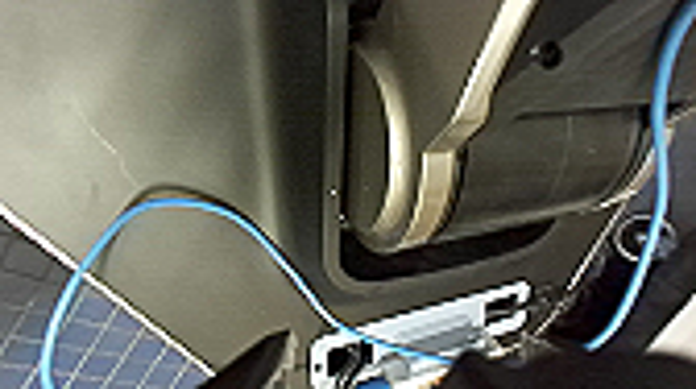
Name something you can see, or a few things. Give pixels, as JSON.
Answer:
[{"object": "tiled floor", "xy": [64, 333]}, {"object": "blue cable", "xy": [209, 204]}]

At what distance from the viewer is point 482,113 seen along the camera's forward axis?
5.64 inches

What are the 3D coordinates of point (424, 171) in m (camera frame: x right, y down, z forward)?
(0.036, -0.015, 0.162)

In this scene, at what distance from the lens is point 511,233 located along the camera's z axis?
0.32m

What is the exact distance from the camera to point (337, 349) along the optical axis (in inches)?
11.76

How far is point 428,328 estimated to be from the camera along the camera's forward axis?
325 mm

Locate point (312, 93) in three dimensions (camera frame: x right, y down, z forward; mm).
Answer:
(-16, -60, 197)

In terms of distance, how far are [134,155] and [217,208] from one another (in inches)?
2.05

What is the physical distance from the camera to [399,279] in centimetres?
26.6

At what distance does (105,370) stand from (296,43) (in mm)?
662

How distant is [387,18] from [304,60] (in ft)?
0.16

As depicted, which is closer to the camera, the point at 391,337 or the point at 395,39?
the point at 395,39

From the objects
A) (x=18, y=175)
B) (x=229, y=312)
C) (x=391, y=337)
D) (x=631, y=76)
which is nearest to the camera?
(x=631, y=76)

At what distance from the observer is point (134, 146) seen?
20.0 cm

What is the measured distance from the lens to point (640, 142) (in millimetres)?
202

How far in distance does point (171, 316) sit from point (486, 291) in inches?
10.43

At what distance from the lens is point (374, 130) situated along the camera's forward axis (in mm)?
180

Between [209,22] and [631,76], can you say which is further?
[209,22]
